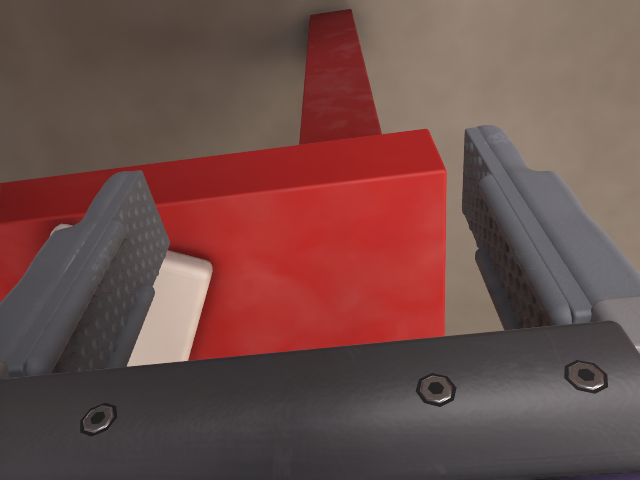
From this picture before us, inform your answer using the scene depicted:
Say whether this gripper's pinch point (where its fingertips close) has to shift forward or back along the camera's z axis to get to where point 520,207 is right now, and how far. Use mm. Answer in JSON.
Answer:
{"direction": "back", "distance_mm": 47}

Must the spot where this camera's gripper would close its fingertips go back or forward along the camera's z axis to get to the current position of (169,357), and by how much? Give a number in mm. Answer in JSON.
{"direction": "forward", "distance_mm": 134}

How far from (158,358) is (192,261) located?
0.238 feet

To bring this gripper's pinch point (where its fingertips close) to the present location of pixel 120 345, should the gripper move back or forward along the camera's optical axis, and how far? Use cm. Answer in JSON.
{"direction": "back", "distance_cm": 3.2}

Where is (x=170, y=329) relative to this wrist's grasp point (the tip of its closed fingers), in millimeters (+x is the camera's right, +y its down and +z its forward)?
(-78, 65, 121)

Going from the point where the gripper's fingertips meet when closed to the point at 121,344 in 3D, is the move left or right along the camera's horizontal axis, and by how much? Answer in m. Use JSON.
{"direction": "left", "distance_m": 0.045}

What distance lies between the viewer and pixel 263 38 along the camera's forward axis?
67.3 centimetres

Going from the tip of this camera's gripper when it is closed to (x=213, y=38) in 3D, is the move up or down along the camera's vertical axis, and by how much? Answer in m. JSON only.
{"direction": "up", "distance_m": 0.259}

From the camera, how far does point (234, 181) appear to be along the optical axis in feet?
0.82

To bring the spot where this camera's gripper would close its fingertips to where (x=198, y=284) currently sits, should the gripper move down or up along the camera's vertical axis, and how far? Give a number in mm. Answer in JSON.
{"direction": "down", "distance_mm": 38}

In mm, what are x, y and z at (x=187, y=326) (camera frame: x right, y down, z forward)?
(-73, 48, 272)

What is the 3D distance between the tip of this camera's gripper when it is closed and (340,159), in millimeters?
106

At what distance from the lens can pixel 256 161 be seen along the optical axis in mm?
266

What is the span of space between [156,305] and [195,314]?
2.1 cm

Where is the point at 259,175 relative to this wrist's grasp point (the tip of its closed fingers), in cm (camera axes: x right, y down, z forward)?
(-2.7, -1.7, 10.0)

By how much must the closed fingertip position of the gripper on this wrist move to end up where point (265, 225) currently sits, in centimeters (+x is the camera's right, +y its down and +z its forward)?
(-2.3, 0.8, 9.7)

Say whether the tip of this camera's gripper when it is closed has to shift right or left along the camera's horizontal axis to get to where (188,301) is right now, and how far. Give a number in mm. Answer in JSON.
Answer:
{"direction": "left", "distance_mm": 65}

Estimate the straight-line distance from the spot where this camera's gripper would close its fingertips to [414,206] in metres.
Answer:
0.10

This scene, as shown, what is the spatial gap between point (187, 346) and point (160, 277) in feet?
0.17

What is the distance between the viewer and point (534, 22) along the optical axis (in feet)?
2.17
